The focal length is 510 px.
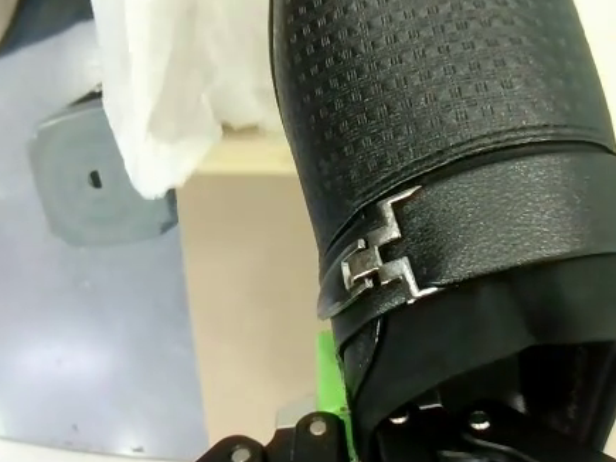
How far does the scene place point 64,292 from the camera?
1.443 meters

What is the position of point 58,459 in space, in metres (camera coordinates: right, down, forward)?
(-0.953, 0.895, 1.696)

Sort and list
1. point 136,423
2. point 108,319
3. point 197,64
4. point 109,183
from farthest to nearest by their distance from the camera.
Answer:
point 136,423, point 108,319, point 109,183, point 197,64

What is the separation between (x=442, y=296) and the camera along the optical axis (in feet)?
0.334

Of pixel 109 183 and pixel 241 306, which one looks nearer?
pixel 241 306

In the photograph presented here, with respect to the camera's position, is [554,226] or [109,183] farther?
[109,183]

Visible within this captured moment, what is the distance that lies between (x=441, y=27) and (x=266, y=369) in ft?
1.275

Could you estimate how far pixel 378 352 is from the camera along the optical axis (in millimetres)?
111

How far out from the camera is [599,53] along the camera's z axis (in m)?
0.280

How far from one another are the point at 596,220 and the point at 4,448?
2226mm

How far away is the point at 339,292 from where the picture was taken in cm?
11.7

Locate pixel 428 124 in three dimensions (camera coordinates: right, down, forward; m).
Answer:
(0.026, -0.023, 0.106)

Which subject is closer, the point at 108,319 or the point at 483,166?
the point at 483,166

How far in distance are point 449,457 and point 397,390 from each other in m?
0.019

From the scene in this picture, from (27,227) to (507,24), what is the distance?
5.039 feet

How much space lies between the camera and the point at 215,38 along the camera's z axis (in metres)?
0.328

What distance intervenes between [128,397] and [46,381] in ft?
1.028

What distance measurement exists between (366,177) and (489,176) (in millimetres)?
28

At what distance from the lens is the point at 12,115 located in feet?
4.077

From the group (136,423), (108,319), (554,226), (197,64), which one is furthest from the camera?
(136,423)

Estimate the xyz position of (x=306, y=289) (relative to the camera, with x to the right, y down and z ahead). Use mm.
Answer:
(-1, 48, 421)

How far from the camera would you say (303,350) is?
443mm

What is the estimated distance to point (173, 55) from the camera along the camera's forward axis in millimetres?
253
